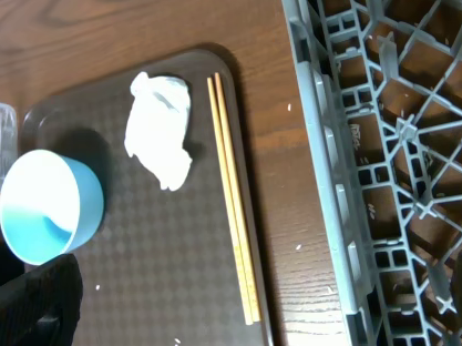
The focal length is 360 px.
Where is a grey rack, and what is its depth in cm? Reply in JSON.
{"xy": [389, 324], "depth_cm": 28.4}
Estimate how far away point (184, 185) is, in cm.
37.0
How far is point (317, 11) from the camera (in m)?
0.32
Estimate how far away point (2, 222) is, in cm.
39.6
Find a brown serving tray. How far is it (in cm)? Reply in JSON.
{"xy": [155, 258], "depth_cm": 37.6}
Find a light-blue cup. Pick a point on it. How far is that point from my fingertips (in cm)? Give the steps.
Where the fingertips would meet: pixel (268, 283), depth ≈ 9.5 cm
Light-blue cup: pixel (52, 191), depth ≈ 42.3 cm
Ahead = object depth - fingertip depth = 42.3 - 9.5 = 32.8 cm
Right of the fingertips ≈ -25.6 cm
Down from the fingertips ≈ 1.2 cm
Distance = √(ahead² + right² + down²) = √(32.8² + (-25.6)² + 1.2²) = 41.6 cm
